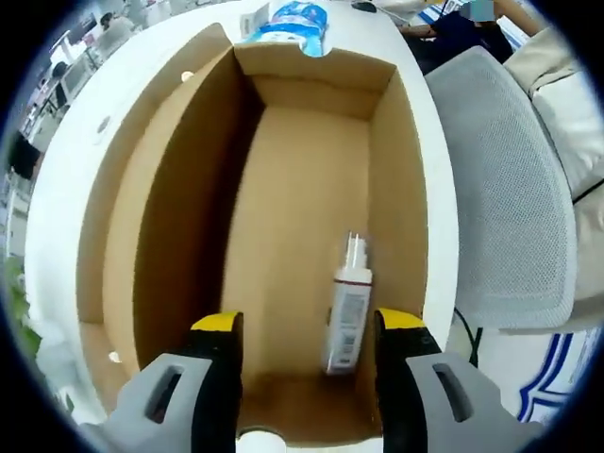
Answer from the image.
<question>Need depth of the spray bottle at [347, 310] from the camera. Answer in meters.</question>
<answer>About 0.137 m</answer>
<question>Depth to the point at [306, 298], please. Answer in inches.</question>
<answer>About 6.4 in</answer>
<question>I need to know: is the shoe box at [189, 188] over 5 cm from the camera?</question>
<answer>Yep</answer>
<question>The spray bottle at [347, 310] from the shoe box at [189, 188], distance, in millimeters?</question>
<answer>About 146 mm</answer>
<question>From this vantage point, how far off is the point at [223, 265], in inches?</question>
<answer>About 6.4 in</answer>
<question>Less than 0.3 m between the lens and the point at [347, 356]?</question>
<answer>Yep</answer>
